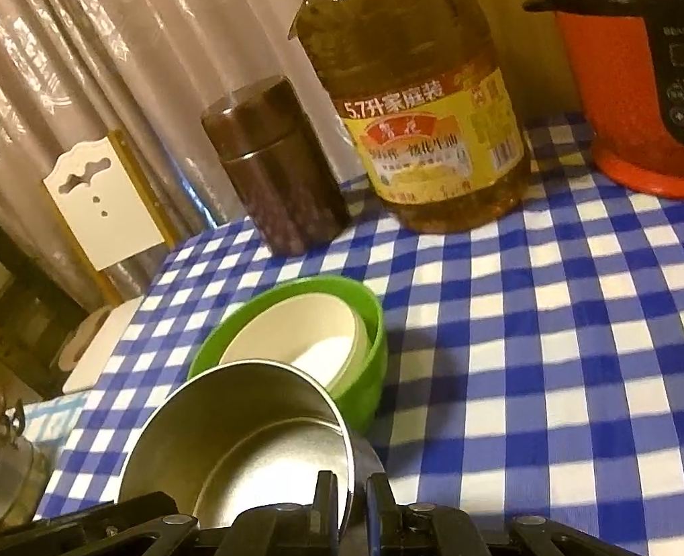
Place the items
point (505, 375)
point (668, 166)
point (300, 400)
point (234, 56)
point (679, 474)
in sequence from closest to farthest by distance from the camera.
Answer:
point (300, 400), point (679, 474), point (505, 375), point (668, 166), point (234, 56)

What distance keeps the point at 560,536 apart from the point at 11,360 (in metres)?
2.315

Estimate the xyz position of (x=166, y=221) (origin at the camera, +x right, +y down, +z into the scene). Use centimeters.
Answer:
(-52.5, -18.3, 145.8)

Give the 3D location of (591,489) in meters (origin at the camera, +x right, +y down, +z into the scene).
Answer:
(0.146, 0.117, 0.247)

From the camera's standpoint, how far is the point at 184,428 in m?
0.198

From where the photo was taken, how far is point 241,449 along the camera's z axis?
0.685ft

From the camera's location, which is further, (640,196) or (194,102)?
(194,102)

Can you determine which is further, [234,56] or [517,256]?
[234,56]

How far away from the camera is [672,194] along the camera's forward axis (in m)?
0.405

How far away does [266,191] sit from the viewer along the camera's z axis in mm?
565

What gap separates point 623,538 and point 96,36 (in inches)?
70.27

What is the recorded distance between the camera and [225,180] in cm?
170.4

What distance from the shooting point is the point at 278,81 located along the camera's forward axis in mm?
526

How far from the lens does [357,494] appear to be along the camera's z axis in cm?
13.4

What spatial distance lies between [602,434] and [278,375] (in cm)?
21.2

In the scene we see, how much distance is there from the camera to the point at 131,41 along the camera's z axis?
1.408m

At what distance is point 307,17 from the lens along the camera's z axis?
16.40 inches

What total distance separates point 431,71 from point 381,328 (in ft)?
0.772

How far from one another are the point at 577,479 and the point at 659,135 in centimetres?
31.5

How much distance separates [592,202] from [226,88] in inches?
51.82

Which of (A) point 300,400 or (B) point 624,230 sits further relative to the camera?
(B) point 624,230

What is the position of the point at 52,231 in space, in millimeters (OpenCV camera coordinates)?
(-1247, -248, 1928)

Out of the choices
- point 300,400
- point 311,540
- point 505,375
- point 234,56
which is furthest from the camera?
point 234,56
